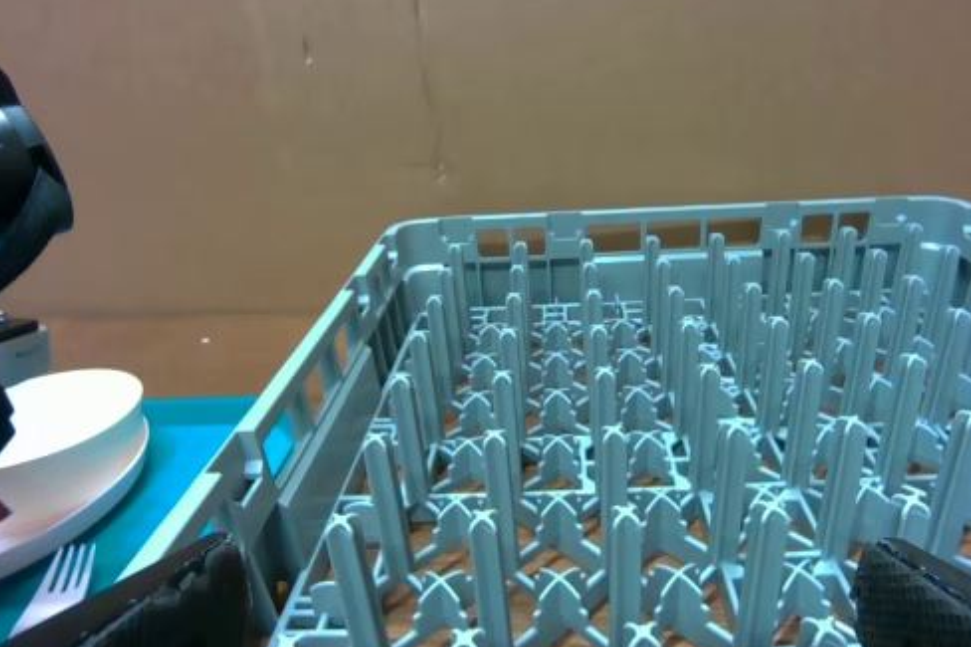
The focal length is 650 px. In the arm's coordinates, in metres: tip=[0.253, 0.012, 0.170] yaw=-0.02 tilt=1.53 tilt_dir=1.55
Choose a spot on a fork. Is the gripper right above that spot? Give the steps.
Fork: pixel (64, 588)
Spot straight below the gripper: below the picture
Offset right in the picture ≈ -0.256 m
Offset up in the picture ≈ 0.160 m
Picture right, in the arm's axes = (cos(yaw), sin(yaw)) = (cos(-0.02), sin(-0.02)) = (1.000, -0.020)
Picture up, in the arm's axes = (-sin(yaw), cos(yaw)) = (0.020, 1.000)
Move = offset right * picture right + offset up * picture up = -0.256 * (1.000, -0.020) + 0.160 * (0.020, 1.000) = (-0.253, 0.165) m
New position = tip + move = (0.253, 0.012) + (-0.253, 0.165) = (0.000, 0.177) m
Distance to move = sqrt((-0.253)^2 + 0.165^2) = 0.302 m
Lined up (within 0.02 m)? 0.302 >= 0.02, so no
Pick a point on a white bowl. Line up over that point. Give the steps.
White bowl: pixel (76, 407)
Spot straight below the gripper: below the picture
Offset right in the picture ≈ -0.315 m
Offset up in the picture ≈ 0.276 m
Picture right, in the arm's axes = (cos(yaw), sin(yaw)) = (cos(-0.02), sin(-0.02)) = (1.000, -0.020)
Picture up, in the arm's axes = (-sin(yaw), cos(yaw)) = (0.020, 1.000)
Move = offset right * picture right + offset up * picture up = -0.315 * (1.000, -0.020) + 0.276 * (0.020, 1.000) = (-0.309, 0.282) m
New position = tip + move = (0.253, 0.012) + (-0.309, 0.282) = (-0.056, 0.294) m
Distance to move = sqrt((-0.309)^2 + 0.282^2) = 0.418 m
Already lined up (within 0.02 m)? 0.418 >= 0.02, so no
